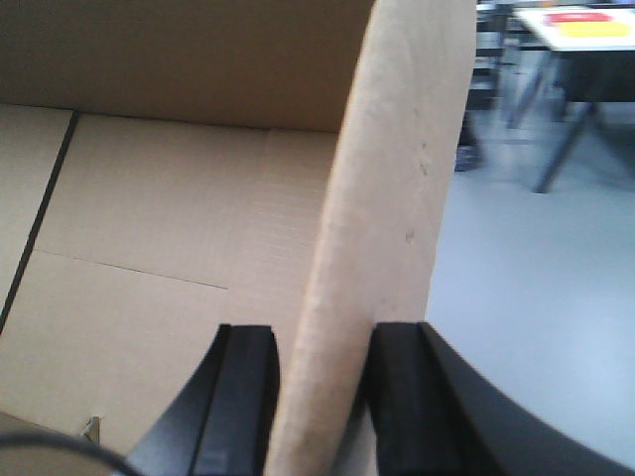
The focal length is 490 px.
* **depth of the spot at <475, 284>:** 1.649 meters.
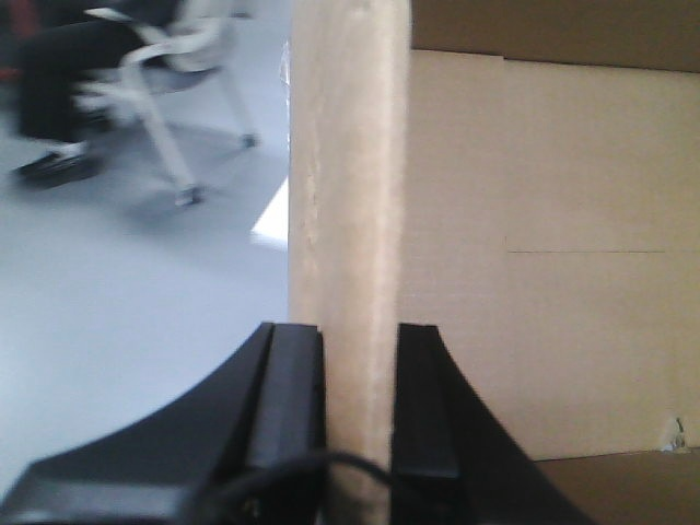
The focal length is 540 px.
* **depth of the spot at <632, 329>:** 0.354 meters.
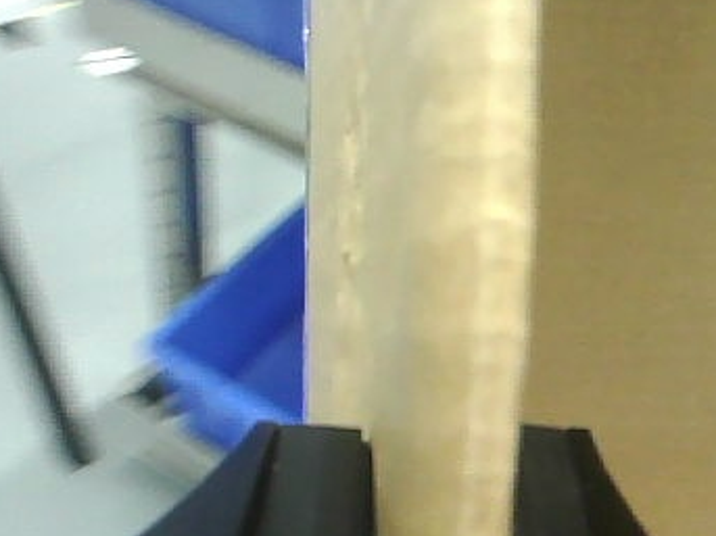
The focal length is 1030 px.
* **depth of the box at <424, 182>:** 0.082 meters.
